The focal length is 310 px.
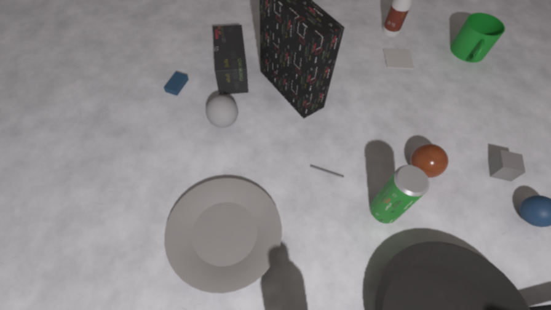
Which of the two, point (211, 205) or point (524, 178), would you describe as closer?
point (211, 205)

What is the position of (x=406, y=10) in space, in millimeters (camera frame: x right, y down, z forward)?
(327, -361, 775)

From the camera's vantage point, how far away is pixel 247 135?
66.2 cm

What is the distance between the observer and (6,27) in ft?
2.65

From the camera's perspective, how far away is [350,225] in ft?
1.86

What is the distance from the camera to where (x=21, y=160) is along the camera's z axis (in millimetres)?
613

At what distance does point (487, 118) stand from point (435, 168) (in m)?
0.25

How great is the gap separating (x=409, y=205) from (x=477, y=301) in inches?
7.65

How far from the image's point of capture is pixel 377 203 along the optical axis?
0.54m

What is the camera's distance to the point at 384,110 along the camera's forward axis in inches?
27.87

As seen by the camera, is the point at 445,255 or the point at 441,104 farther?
the point at 441,104

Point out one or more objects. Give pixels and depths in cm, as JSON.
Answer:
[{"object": "block", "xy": [176, 83], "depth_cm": 70.9}, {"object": "box", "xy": [299, 51], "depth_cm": 56.9}, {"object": "can", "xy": [399, 194], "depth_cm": 47.1}, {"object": "plate", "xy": [222, 235], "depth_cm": 54.6}]

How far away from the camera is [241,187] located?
0.58 meters

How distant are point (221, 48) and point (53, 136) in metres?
0.39

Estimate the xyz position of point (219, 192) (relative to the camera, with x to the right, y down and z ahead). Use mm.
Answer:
(-104, 70, 580)

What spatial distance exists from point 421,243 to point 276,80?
44.1 centimetres

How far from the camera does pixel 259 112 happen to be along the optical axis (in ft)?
2.27

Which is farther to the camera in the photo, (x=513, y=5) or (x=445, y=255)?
(x=513, y=5)
